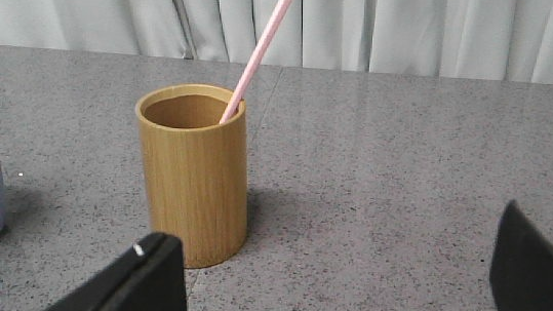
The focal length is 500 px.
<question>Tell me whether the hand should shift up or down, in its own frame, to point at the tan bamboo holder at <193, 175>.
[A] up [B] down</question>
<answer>[B] down</answer>
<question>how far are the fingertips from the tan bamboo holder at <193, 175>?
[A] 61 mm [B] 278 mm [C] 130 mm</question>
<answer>[B] 278 mm</answer>
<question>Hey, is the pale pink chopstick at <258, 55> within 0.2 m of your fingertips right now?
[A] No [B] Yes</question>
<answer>[A] No</answer>
